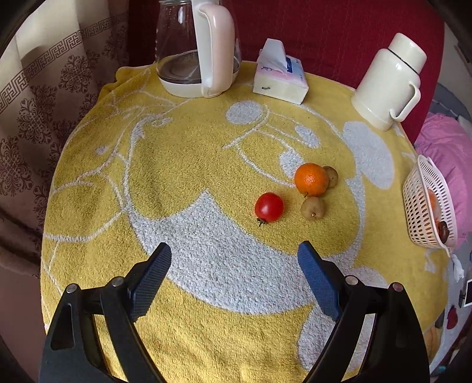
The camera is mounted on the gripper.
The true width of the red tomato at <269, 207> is 2.9 centimetres.
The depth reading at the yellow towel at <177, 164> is 20.3 centimetres.
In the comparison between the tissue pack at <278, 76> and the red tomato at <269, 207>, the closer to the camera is the red tomato.
